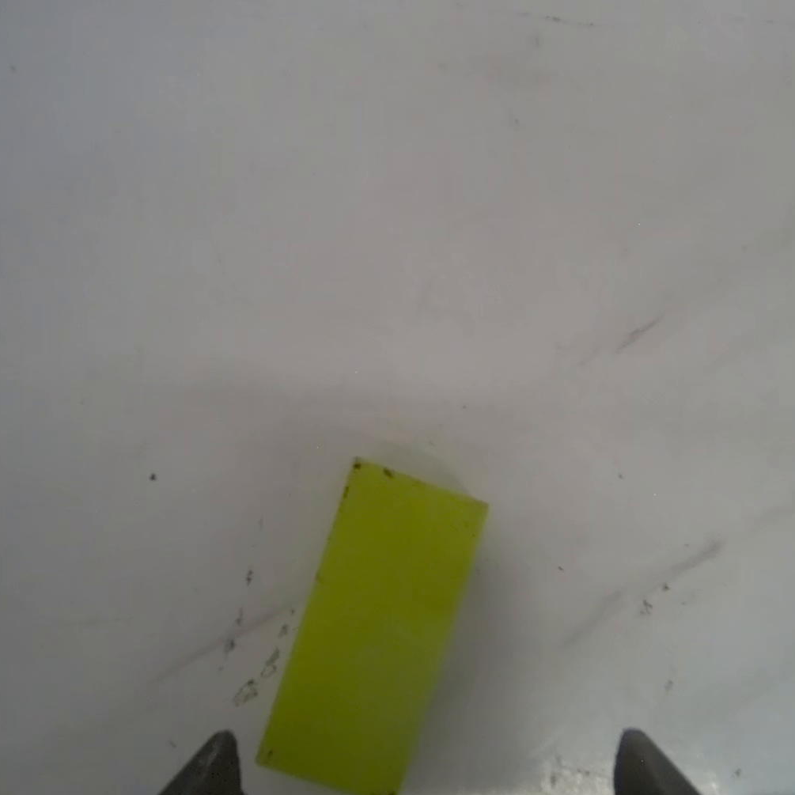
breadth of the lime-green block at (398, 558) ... 2.9 cm.
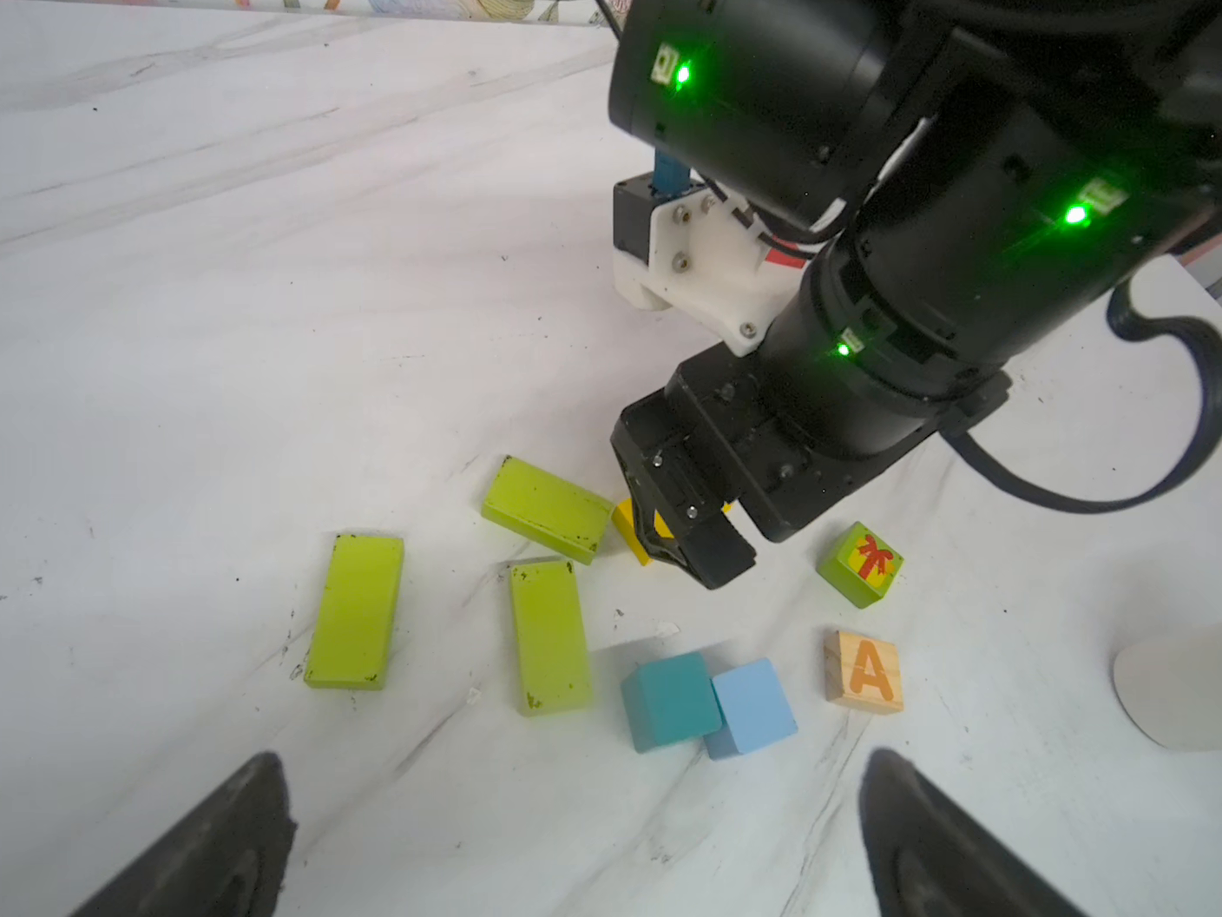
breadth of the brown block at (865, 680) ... 3.5 cm.
